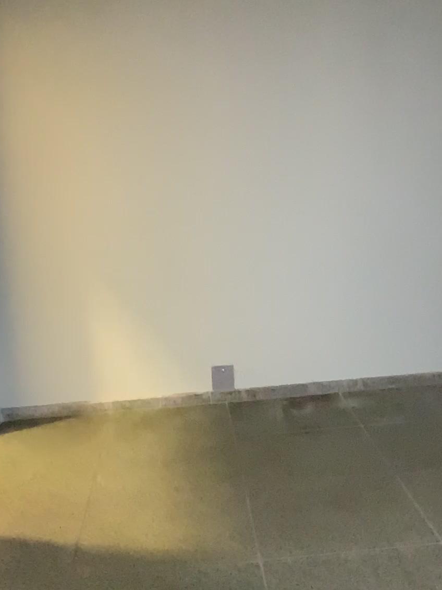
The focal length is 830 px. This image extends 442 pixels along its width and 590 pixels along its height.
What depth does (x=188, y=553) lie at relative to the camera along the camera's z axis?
308 centimetres

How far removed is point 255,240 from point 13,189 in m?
1.38

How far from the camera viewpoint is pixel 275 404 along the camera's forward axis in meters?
4.79

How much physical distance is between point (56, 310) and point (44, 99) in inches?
46.1

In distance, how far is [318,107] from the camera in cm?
471

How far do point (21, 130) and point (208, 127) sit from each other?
1026 millimetres

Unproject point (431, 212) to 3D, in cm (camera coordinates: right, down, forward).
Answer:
(124, -49, 485)

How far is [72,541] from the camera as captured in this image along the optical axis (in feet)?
10.6

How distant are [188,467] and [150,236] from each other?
145cm

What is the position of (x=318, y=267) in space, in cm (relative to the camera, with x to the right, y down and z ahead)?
(57, -16, 486)

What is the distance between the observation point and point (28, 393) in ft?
16.1

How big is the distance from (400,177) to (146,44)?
63.5 inches

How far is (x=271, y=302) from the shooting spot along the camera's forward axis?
4889 mm

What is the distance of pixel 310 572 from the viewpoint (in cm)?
286

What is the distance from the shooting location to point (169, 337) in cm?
489

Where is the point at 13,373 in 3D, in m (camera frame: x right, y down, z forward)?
(-1.21, 0.46, 4.87)

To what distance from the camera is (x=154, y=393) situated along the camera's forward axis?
4.94 m
